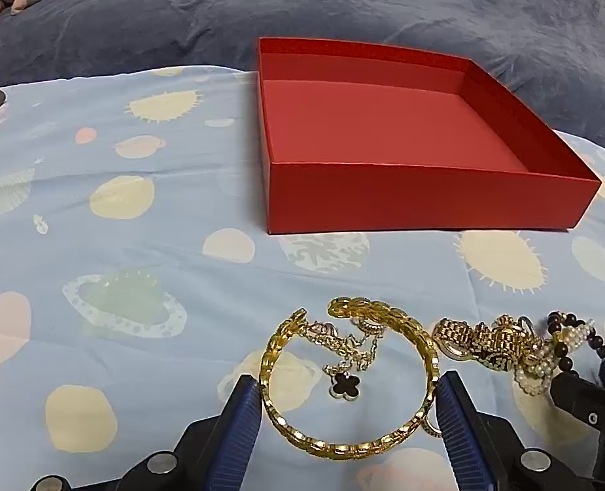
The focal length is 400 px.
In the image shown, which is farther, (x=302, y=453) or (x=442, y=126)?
(x=442, y=126)

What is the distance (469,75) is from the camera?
406 mm

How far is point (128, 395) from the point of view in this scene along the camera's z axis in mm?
157

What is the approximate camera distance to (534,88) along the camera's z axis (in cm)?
76.7

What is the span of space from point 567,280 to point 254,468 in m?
0.23

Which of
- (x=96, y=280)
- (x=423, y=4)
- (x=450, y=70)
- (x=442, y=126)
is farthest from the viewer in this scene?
(x=423, y=4)

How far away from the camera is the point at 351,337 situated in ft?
0.62

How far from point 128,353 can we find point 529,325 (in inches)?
7.99

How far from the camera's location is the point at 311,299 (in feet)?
0.67

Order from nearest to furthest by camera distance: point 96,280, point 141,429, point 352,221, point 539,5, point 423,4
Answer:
point 141,429 < point 96,280 < point 352,221 < point 423,4 < point 539,5

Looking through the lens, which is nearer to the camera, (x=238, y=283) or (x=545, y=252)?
(x=238, y=283)

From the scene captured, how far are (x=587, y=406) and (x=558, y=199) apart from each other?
0.536 feet

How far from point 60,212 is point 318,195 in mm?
171

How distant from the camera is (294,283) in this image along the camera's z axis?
0.695 feet

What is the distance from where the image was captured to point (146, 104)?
0.34 meters

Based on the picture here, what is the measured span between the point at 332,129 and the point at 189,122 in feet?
0.40

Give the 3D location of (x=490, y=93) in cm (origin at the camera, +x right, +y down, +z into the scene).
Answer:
(19.2, -16.5, 37.4)

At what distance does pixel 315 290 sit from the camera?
0.688 ft

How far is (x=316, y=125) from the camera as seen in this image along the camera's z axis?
0.34 meters

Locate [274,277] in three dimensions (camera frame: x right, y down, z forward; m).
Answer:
(-0.015, 0.017, 0.213)

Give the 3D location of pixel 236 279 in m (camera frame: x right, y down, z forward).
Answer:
(-0.035, 0.017, 0.210)

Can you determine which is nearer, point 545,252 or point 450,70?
point 545,252

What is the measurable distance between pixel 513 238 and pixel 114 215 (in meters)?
0.27
